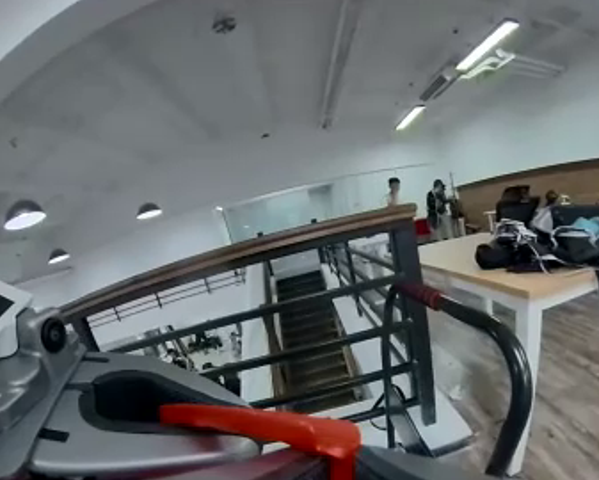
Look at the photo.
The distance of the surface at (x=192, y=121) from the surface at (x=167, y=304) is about 4.6 m.
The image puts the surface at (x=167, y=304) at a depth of 6.9 m.
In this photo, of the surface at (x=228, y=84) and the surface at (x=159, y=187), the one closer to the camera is the surface at (x=228, y=84).
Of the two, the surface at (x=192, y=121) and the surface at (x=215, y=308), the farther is the surface at (x=215, y=308).
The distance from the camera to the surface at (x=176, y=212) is 6.5 m.
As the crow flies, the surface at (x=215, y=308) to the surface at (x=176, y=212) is 2.5 m.
